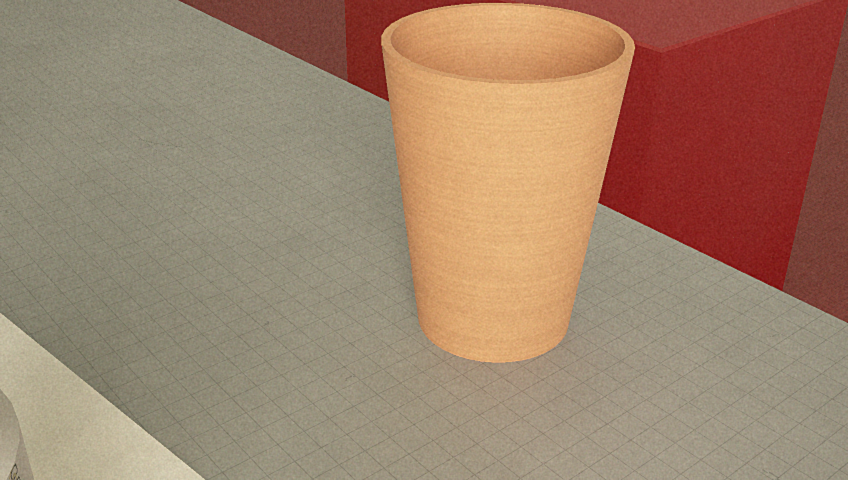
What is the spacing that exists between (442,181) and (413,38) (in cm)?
5.9

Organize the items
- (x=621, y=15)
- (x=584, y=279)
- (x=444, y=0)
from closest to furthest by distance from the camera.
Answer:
1. (x=584, y=279)
2. (x=621, y=15)
3. (x=444, y=0)

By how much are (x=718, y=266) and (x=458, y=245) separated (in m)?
0.138

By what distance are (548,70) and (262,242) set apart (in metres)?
0.145

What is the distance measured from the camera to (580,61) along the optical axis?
0.334 metres

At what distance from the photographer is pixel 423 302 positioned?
1.118 ft

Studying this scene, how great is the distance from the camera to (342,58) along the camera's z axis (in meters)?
2.990

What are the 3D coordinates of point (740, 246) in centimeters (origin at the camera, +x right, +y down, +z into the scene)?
(53.5, 1.1, 161.7)

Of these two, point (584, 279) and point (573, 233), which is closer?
point (573, 233)

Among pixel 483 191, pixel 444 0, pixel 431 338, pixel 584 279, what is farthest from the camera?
pixel 444 0

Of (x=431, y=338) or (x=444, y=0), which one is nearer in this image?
(x=431, y=338)

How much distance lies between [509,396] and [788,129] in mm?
1385

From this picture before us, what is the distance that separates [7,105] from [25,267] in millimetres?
188

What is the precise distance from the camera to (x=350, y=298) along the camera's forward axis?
1.220 feet

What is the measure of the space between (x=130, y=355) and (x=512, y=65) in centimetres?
17.2

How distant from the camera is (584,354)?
341mm

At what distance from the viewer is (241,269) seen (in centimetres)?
39.0

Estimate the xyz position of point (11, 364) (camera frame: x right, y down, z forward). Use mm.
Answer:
(-144, 43, 333)

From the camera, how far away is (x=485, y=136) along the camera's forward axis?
0.931 ft

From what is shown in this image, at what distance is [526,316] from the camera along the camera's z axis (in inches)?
12.83

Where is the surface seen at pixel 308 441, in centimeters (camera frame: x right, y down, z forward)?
(-3.6, 6.3, 30.1)

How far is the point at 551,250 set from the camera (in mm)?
312

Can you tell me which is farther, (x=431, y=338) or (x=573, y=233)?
(x=431, y=338)
